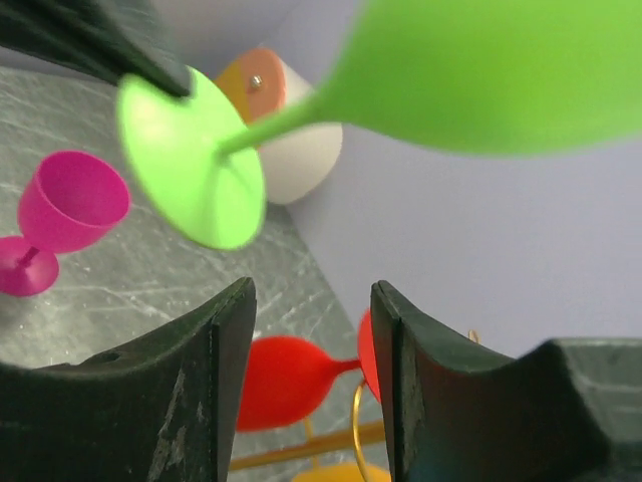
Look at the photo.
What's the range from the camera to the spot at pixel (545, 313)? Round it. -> About 28 inches.
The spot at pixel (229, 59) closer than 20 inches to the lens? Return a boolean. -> False
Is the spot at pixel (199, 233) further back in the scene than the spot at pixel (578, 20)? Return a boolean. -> True
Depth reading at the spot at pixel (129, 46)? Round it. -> About 5 inches.
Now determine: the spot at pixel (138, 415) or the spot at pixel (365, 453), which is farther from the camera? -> The spot at pixel (365, 453).
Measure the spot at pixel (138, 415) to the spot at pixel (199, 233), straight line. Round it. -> About 3 inches.
